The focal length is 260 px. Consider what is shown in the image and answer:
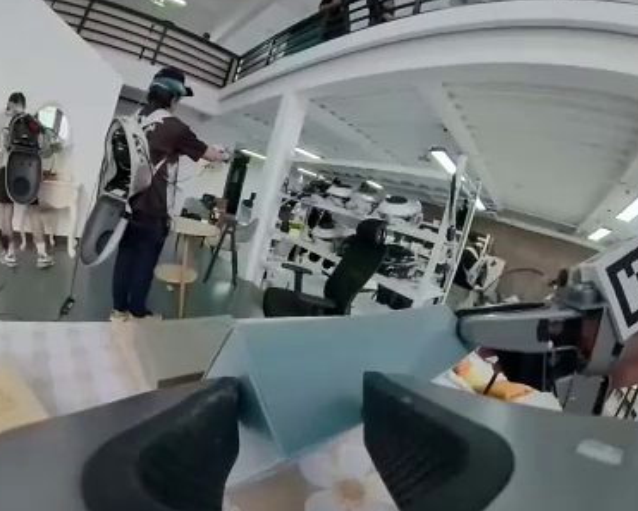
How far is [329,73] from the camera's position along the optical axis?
228.9 centimetres

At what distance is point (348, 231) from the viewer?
265.5cm

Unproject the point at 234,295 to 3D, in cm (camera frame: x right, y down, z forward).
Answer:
(-88.7, 42.2, 263.5)

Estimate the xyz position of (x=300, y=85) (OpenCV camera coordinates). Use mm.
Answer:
(-197, -1932, 2605)

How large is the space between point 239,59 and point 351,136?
2.830 metres

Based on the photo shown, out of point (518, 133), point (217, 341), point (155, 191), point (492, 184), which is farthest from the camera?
point (492, 184)

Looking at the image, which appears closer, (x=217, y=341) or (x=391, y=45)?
(x=217, y=341)

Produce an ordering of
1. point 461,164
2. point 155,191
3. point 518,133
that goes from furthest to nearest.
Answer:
1. point 518,133
2. point 461,164
3. point 155,191

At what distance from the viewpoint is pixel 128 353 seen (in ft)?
1.421

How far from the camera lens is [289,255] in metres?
3.690

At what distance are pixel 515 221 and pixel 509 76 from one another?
5421 millimetres

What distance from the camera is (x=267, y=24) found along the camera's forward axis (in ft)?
15.667

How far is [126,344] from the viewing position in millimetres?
452

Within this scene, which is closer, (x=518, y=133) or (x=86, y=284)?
(x=86, y=284)

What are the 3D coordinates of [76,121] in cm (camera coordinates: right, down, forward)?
(-261.1, -145.5, 194.4)

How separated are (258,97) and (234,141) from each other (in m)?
2.868

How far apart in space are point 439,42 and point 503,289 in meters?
5.834

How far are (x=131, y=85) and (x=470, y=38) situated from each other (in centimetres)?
461.5

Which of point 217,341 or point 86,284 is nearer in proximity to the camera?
point 217,341

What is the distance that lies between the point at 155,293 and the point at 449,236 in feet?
8.002

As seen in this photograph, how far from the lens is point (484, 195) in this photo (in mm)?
4994

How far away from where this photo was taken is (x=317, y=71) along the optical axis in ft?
7.893

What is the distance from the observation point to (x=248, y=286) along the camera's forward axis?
2.984 metres
